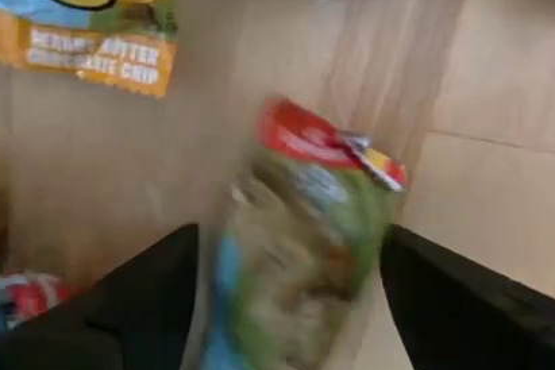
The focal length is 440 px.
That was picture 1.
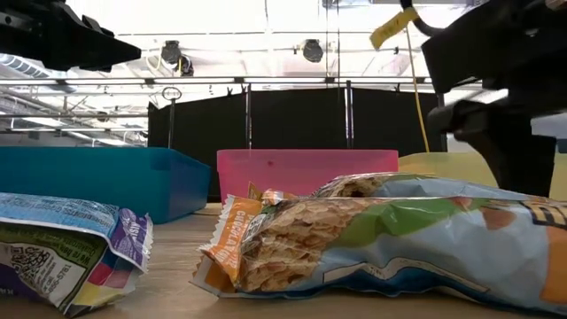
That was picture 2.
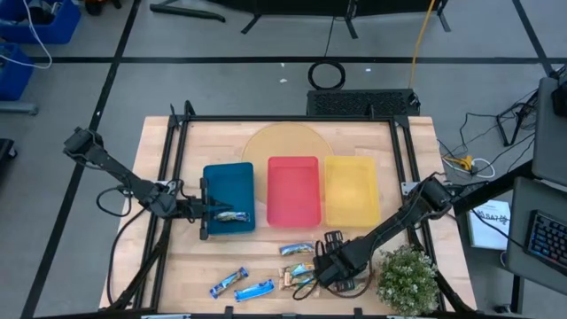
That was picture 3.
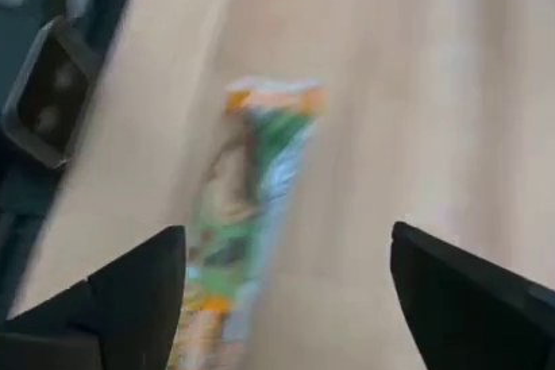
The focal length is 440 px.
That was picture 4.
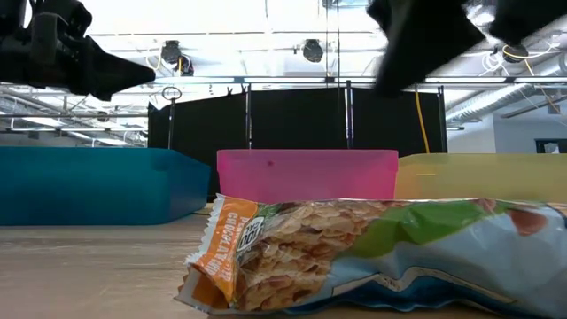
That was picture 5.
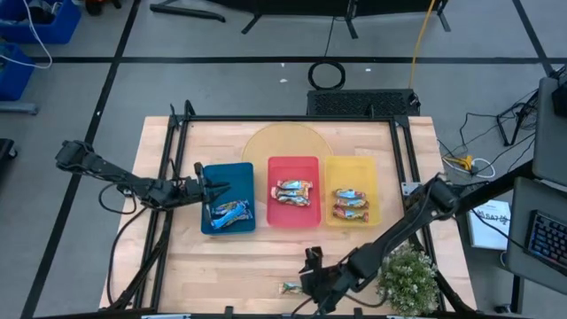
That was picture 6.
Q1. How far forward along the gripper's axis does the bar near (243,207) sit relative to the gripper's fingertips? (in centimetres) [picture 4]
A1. around 4.4 cm

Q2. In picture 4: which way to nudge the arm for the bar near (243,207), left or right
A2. left

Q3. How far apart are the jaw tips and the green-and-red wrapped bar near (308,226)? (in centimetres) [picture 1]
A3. around 1.7 cm

